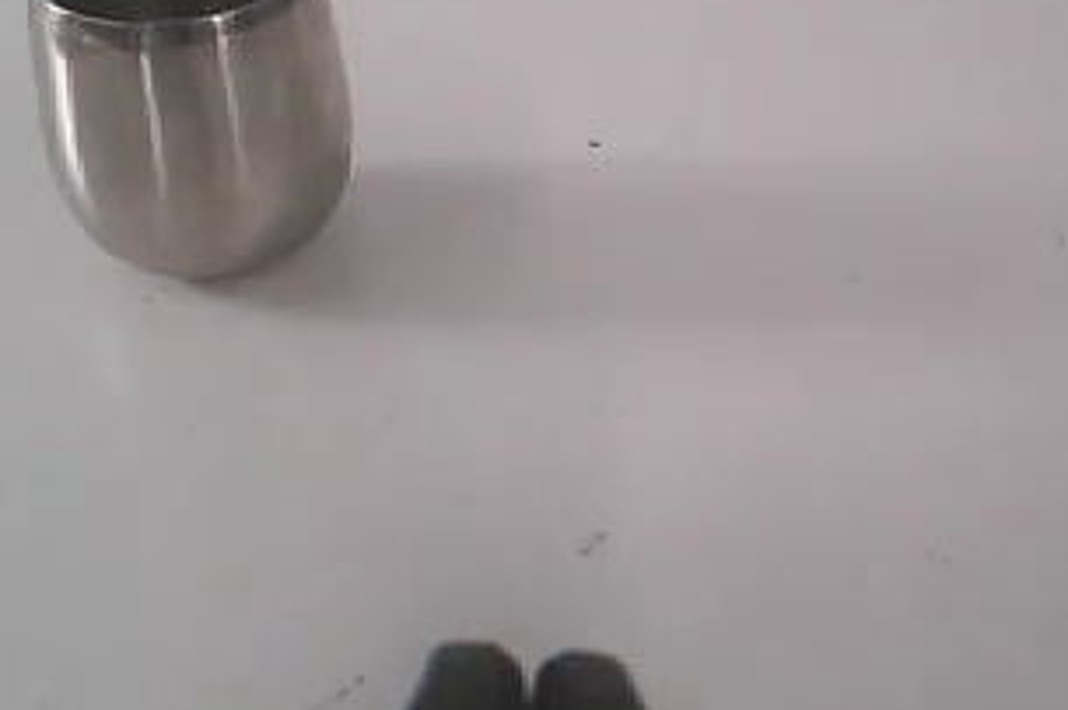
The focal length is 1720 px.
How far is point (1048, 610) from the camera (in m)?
0.339
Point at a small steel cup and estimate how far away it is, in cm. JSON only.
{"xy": [187, 36], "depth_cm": 38.7}
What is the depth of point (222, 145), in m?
0.403
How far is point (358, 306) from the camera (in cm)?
42.7
